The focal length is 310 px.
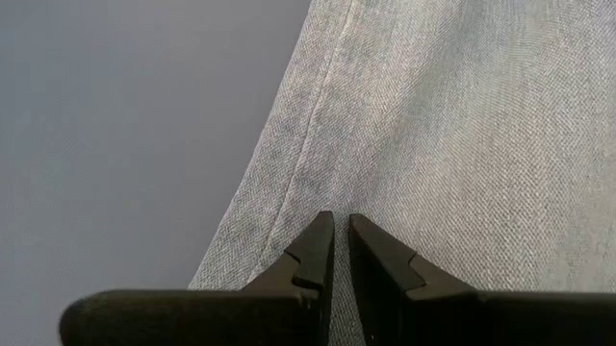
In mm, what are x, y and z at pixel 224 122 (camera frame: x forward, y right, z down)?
(127, -34, -21)

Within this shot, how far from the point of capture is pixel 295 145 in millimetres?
118

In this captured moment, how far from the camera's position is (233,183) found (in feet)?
0.385

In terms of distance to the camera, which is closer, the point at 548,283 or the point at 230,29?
the point at 548,283

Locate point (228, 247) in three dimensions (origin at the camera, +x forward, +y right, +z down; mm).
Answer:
(109, -28, 26)

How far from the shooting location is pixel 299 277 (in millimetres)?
62

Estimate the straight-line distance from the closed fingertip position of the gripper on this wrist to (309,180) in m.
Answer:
0.020

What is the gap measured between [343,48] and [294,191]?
0.213 ft

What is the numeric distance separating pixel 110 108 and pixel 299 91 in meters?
0.083

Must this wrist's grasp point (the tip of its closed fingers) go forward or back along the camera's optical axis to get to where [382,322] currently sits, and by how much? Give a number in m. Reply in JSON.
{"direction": "back", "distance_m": 0.036}

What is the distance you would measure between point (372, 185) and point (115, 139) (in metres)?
0.106

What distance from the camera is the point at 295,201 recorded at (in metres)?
0.112

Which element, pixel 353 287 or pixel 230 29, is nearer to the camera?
pixel 353 287

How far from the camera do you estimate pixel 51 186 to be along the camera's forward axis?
12.3 centimetres

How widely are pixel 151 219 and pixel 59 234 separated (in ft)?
0.117

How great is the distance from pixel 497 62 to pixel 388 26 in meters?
0.047

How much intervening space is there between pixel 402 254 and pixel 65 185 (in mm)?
130

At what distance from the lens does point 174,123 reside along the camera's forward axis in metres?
0.129

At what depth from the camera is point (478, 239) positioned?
104 millimetres

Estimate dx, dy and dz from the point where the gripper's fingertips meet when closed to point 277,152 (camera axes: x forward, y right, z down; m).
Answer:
(0.009, -0.022, -0.027)

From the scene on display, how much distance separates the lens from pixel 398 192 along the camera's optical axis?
0.113 meters

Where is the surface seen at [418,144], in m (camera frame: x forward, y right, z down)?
(0.118, 0.041, -0.011)

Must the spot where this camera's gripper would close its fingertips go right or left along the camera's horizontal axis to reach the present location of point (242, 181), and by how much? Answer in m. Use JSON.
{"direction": "left", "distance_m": 0.036}

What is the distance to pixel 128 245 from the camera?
0.112m
